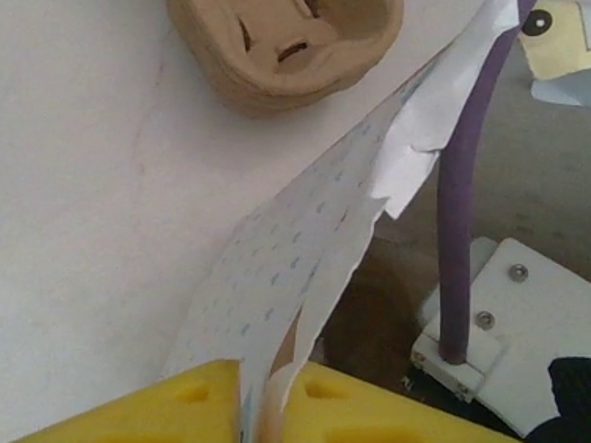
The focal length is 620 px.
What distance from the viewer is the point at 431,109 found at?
0.272 feet

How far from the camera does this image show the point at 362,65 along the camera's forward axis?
11.88 inches

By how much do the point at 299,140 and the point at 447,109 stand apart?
0.29m

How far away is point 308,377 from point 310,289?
1.2 centimetres

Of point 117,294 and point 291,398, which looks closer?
point 291,398

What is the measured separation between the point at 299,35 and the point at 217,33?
71mm

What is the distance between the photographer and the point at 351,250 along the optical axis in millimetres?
80

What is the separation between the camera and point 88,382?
1.030 ft

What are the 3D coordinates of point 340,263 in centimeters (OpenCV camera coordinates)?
(0.6, 0.5, 8.0)

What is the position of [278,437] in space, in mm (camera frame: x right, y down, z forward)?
(-2, 25, 76)

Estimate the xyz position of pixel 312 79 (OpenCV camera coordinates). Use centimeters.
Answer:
(0.8, -6.8, 29.1)

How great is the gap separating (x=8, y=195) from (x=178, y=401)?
0.28 meters

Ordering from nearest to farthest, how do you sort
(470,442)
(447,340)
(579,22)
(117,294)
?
(470,442) → (579,22) → (447,340) → (117,294)

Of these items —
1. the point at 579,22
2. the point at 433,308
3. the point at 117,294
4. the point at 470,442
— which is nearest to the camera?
the point at 470,442

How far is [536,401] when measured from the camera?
18.1 cm

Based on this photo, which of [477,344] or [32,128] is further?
[32,128]

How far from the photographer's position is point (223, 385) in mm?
83

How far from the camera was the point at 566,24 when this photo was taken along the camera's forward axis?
139 millimetres

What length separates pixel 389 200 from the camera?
8.0 cm

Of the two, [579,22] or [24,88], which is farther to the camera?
[24,88]

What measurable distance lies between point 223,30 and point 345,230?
221 millimetres

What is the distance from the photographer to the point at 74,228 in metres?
0.32

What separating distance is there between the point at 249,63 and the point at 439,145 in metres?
0.21
